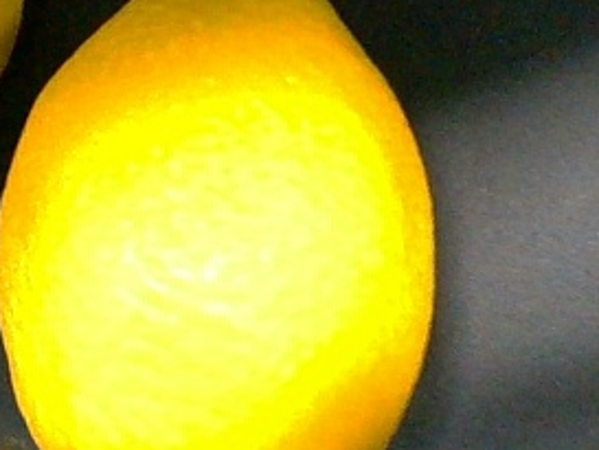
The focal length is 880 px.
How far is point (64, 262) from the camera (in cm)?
10.7
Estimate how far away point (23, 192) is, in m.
0.117
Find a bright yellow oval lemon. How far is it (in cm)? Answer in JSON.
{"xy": [211, 249], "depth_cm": 10.4}
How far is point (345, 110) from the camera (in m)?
0.114
